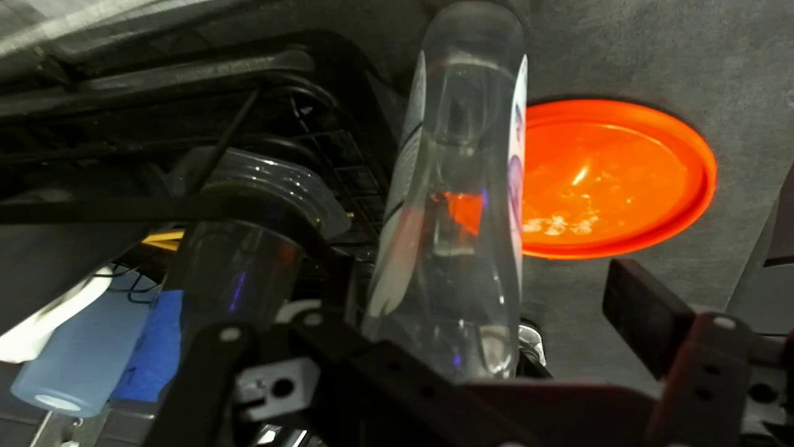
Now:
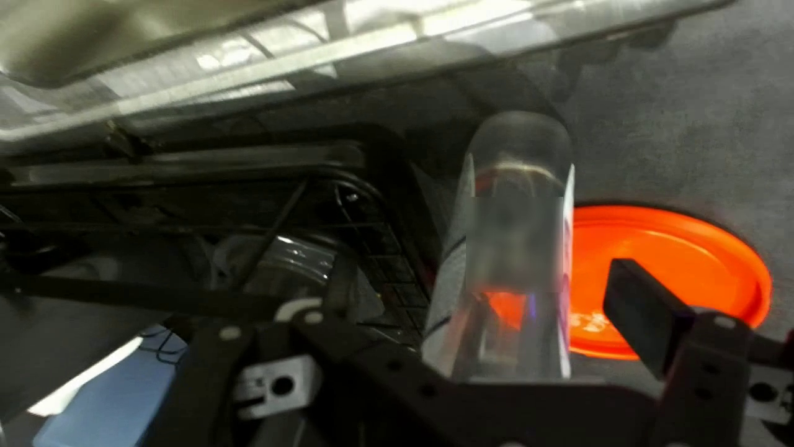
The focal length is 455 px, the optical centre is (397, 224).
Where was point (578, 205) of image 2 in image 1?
[532, 102]
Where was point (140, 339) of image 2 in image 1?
[107, 280]
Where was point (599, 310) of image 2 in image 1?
[559, 212]
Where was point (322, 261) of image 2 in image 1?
[286, 176]
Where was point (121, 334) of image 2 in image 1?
[82, 265]
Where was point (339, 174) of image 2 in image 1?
[290, 79]
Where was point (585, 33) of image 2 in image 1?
out of view
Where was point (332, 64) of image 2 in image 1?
out of view
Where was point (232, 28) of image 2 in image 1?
out of view
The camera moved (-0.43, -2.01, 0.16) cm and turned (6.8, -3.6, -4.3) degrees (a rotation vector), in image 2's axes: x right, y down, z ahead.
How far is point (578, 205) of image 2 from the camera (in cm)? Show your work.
In image 1: (532, 102)
Lens distortion: small
With the camera's turn undone = (532, 102) rotated by (-6.8, 3.6, 4.3) degrees = (567, 168)
Shift in y = 168 - 205 = -37 px
Pixels from centre = 168 - 224 = -56 px
Depth = (focal length * move down - pixels from centre * move ahead) / shift = (455 * (-2.01) - (-56) * 0.16) / (-37) = (-914.55 - (-8.96)) / (-37) = -905.59 / (-37) = 24.5 cm
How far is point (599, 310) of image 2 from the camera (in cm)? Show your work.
In image 1: (559, 212)
Lens distortion: small
With the camera's turn undone = (559, 212) rotated by (-6.8, 3.6, 4.3) degrees = (591, 280)
Shift in y = 280 - 310 = -30 px
Pixels from centre = 280 - 224 = 56 px
Depth = (focal length * move down - pixels from centre * move ahead) / shift = (455 * (-2.01) - 56 * 0.16) / (-30) = (-914.55 - 8.96) / (-30) = -923.51 / (-30) = 30.8 cm
